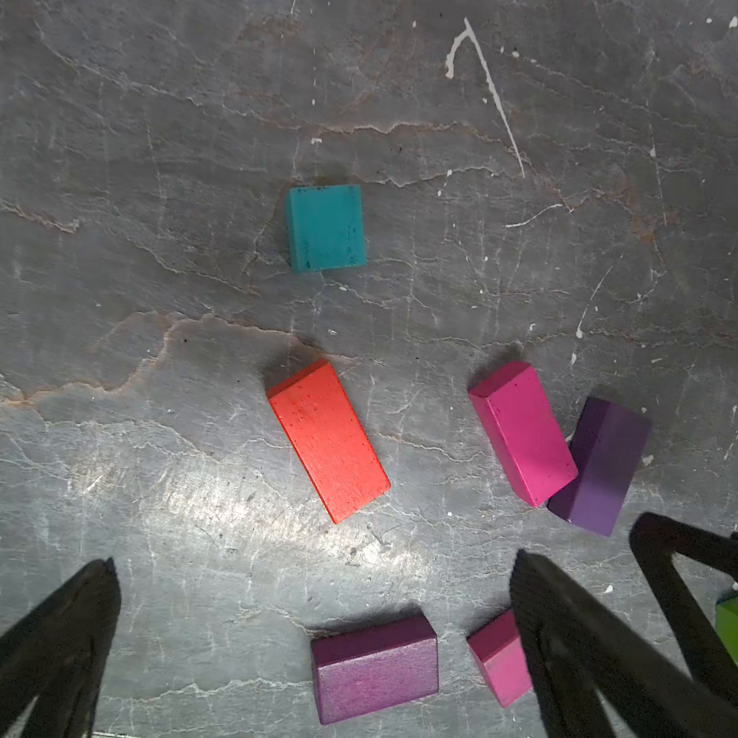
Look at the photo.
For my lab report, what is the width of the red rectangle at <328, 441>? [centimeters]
~3 centimetres
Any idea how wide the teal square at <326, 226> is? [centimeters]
~3 centimetres
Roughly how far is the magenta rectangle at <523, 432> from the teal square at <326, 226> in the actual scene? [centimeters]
~13 centimetres
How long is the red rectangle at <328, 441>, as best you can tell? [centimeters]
~6 centimetres
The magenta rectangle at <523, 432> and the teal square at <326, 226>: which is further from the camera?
the magenta rectangle
